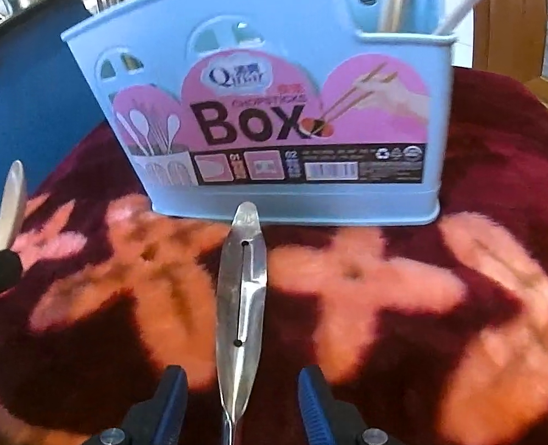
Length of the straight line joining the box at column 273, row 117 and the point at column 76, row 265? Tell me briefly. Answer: Around 0.160 m.
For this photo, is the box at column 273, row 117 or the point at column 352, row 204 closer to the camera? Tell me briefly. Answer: The closer one is the box at column 273, row 117.
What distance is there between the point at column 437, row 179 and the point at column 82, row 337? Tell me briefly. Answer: That's roughly 0.211 m.
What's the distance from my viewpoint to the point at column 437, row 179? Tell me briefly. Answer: I'd estimate 0.167 m.
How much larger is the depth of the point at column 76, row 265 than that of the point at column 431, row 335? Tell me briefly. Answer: That's about 0.072 m.
